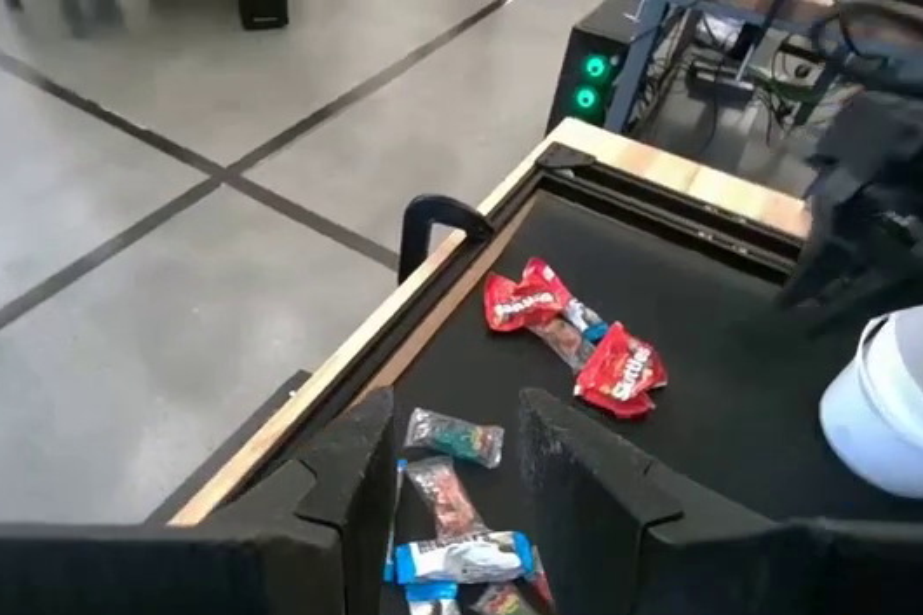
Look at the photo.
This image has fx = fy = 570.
- gripper lateral delta to the red candies at [617, 371] (inches): right by 6.6
- the red candies at [617, 371] forward offset from the fingertips along the tool axis (inches): 13.8
